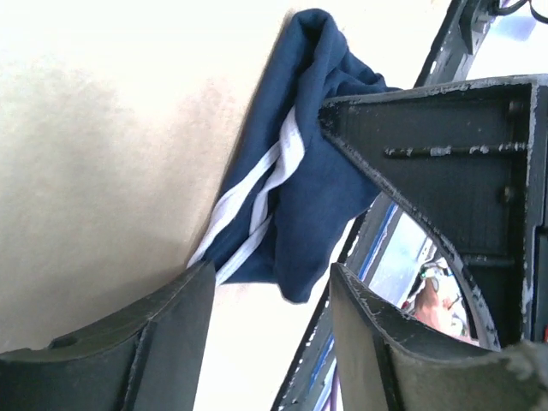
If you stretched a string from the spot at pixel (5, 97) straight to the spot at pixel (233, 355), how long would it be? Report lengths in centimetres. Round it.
Roughly 18 cm.

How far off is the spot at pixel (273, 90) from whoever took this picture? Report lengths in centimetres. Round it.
The spot at pixel (273, 90) sits about 13 cm away.

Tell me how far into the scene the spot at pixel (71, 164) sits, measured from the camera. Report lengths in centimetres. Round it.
Maybe 9 cm.

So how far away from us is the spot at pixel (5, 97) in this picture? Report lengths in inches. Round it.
Somewhere near 3 in.

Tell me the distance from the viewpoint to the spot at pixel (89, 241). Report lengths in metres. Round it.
Close to 0.10 m.

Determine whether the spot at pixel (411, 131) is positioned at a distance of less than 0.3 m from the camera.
yes

